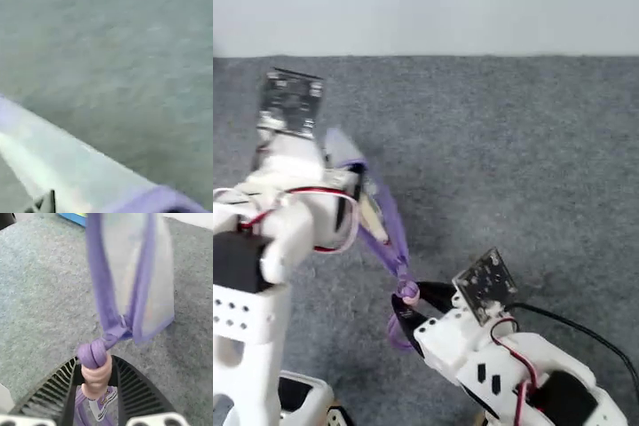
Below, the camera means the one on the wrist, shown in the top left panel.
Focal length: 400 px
* **farther from camera (pixel x=171, y=137 vs pixel x=38, y=18):** pixel x=38, y=18
* **pixel x=85, y=91 / pixel x=38, y=18 distance:** 10 centimeters
* **pixel x=21, y=101 ↔ pixel x=116, y=159 distance:** 10 centimeters
* **est. distance pixel x=145, y=83 to pixel x=171, y=137:** 6 centimeters
